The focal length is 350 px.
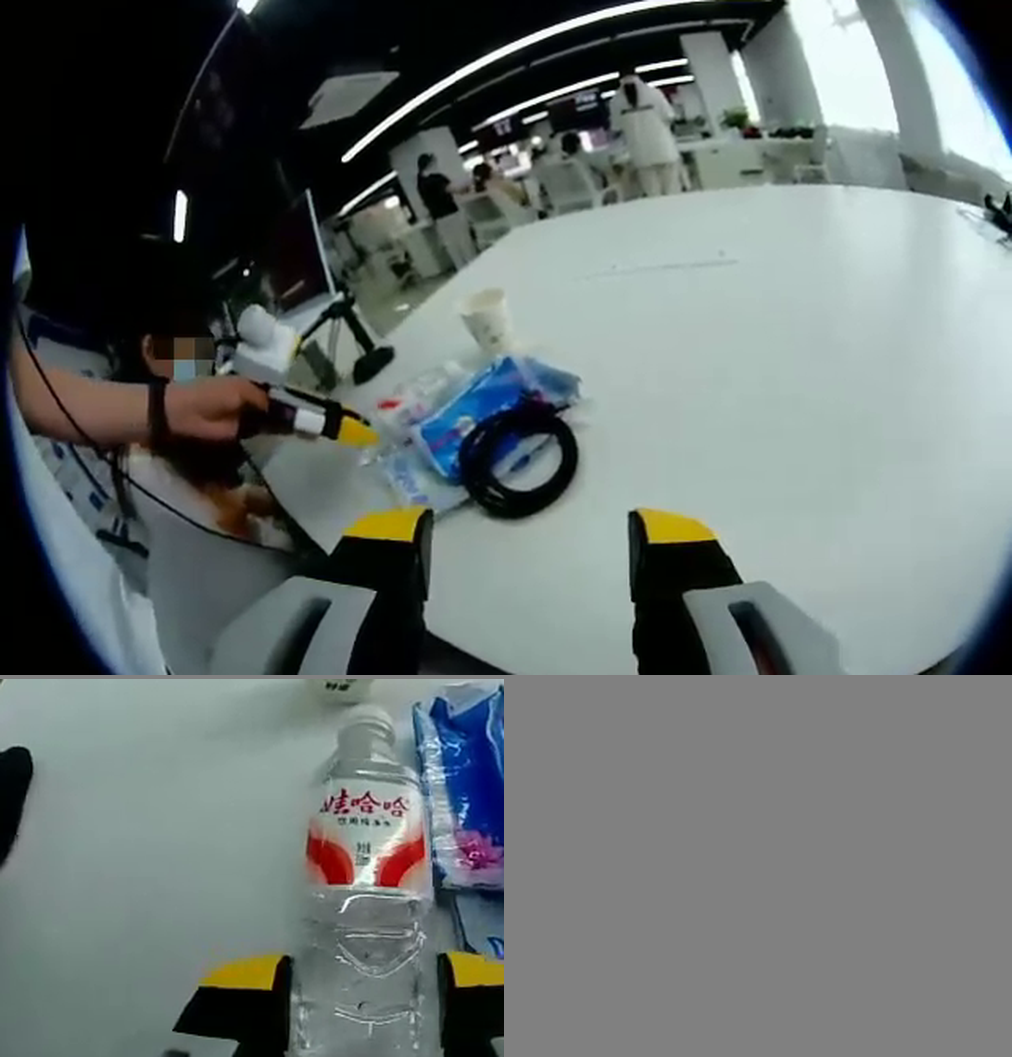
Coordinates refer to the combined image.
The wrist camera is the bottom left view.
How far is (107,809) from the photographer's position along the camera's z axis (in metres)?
0.21

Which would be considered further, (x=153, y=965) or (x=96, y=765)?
(x=96, y=765)

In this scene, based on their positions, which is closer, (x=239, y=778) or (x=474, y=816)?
(x=474, y=816)

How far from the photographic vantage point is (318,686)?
0.708ft

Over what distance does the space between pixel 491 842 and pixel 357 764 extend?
0.08 meters

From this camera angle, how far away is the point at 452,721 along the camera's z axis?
0.17 m

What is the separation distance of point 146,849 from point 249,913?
7.0 cm

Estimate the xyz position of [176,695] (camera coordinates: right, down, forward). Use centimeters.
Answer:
(-6.9, -13.0, 24.7)

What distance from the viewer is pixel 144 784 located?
212mm

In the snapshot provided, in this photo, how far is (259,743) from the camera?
21.6cm

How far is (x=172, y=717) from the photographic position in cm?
23.6

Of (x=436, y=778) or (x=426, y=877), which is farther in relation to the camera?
(x=436, y=778)

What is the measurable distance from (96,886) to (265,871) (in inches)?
3.98

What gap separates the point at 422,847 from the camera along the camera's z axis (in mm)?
112

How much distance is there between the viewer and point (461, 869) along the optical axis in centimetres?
13.9

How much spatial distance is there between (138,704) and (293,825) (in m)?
0.17

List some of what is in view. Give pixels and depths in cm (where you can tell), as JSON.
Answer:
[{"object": "blue packet", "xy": [493, 801], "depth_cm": 14.5}, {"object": "white table", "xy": [159, 760], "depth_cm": 21.9}, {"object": "clear water bottle", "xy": [365, 899]}]

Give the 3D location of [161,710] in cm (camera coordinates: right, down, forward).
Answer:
(-7.7, -11.5, 24.2)
